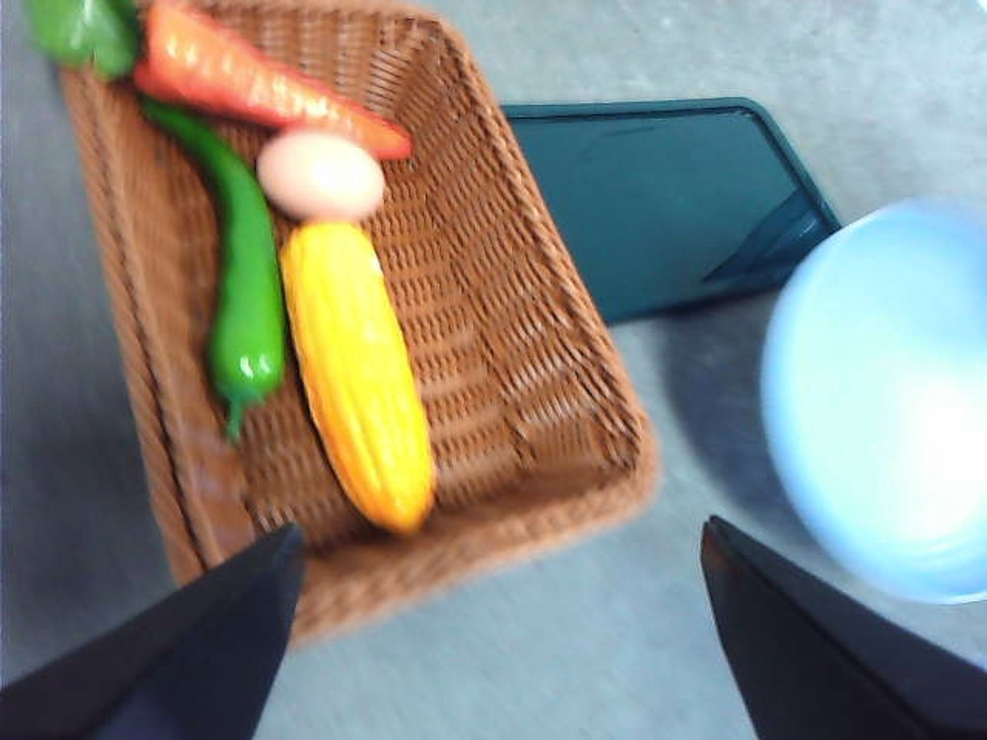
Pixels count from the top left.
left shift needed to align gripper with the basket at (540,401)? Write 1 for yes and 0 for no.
0
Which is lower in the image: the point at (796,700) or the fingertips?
The point at (796,700)
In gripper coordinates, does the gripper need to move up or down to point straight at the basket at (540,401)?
Down
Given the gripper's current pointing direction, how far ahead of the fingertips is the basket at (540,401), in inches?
Roughly 8.2 in
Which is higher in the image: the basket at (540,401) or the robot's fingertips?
The basket at (540,401)
